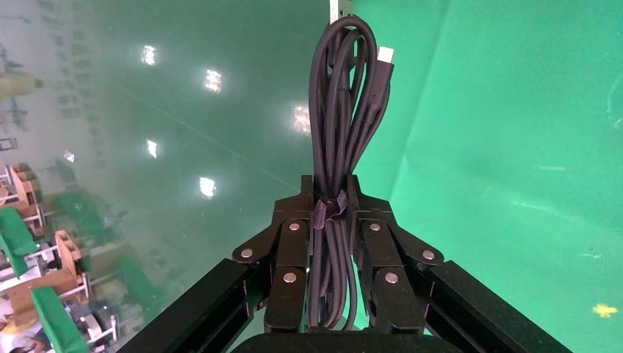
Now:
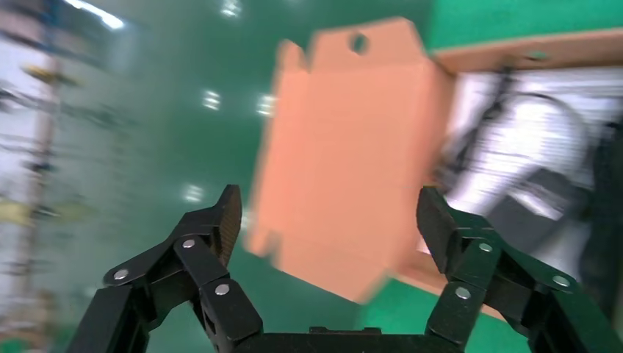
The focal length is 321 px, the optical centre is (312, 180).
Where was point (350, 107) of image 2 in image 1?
out of view
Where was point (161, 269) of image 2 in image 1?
on the gripper
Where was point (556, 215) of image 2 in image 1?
out of view
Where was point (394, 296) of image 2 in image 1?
out of view
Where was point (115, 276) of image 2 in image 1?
on the gripper
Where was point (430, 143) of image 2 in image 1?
out of view
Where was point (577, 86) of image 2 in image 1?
out of view
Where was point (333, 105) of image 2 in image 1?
out of view
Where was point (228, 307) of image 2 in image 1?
on the gripper
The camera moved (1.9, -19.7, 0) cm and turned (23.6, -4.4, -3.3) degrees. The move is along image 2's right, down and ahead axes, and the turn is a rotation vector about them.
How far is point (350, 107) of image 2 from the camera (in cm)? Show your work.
Same point in image 1: out of view, so can't triangulate
Depth by eye ≈ 39.3 cm
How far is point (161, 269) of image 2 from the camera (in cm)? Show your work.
Same point in image 1: it moves with the camera, so can't triangulate
Depth by eye ≈ 10.6 cm
